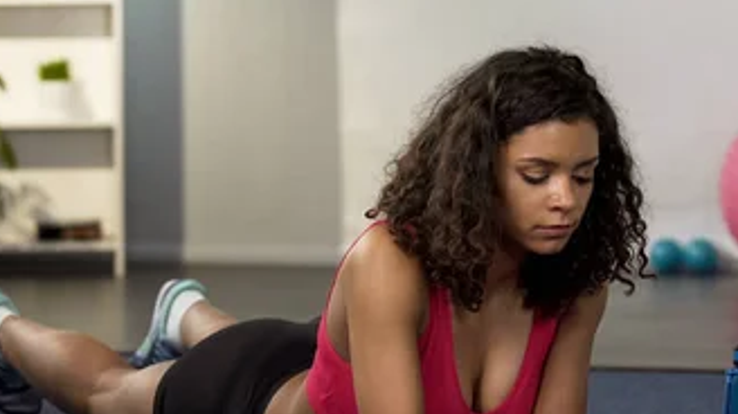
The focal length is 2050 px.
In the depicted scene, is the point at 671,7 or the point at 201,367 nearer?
the point at 201,367

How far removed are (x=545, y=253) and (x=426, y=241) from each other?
142mm

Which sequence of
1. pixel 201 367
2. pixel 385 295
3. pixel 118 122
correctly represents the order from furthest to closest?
1. pixel 118 122
2. pixel 201 367
3. pixel 385 295

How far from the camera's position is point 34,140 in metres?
6.90

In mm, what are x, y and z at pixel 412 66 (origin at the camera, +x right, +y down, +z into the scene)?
(149, -476, 6938)

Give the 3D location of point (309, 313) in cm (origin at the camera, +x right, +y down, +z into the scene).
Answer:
(-15, 28, 528)

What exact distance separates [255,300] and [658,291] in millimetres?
1189

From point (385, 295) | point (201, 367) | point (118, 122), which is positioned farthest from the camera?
point (118, 122)

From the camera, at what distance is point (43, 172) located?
6.89 metres

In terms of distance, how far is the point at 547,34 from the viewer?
6810 mm

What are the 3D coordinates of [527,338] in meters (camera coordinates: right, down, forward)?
(0.20, 0.16, 2.54)

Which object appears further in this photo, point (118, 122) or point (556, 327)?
point (118, 122)

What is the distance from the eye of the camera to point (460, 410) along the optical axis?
2490 millimetres

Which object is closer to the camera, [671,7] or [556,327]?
[556,327]

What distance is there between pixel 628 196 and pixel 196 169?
464 cm

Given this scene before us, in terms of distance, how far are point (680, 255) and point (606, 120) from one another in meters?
4.15

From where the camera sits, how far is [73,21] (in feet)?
22.4

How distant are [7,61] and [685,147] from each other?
2.25 metres

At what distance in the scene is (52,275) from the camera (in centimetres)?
666

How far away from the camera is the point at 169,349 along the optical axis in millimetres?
3358

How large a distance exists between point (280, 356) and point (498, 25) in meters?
4.15

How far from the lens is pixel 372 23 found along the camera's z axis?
22.8ft

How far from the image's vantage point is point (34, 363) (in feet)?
10.7
